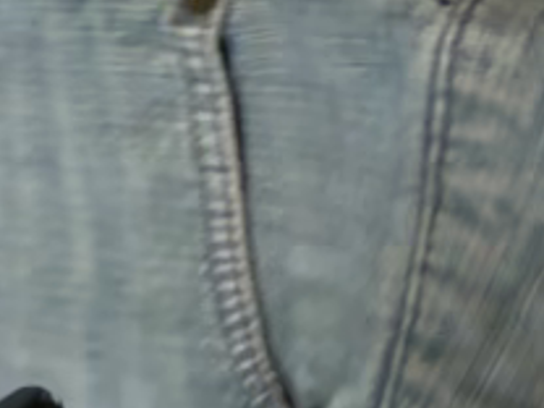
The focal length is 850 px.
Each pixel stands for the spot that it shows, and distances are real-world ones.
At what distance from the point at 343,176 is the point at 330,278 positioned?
25mm

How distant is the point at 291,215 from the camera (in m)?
0.21

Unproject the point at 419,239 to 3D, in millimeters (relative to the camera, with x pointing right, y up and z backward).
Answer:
(33, -8, -188)

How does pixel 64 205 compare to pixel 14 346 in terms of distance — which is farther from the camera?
pixel 14 346

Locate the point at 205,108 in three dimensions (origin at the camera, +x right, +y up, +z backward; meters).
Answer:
(-0.016, 0.023, -0.207)

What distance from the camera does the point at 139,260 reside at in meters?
0.23

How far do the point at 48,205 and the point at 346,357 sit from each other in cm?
9.6

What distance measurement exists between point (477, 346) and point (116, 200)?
0.333 feet

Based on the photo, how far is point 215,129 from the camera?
0.21m

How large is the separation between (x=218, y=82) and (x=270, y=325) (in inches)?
2.40

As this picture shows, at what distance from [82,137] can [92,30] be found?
3.0 cm

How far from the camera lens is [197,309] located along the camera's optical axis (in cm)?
22.5

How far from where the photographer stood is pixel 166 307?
0.756ft

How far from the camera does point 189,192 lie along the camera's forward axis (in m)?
0.22

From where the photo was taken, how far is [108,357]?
0.24 m

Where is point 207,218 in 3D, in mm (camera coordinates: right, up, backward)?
(-15, -3, -217)

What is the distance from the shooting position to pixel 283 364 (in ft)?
0.70

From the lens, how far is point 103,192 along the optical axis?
23.3 cm

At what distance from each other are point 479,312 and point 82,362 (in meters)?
0.12
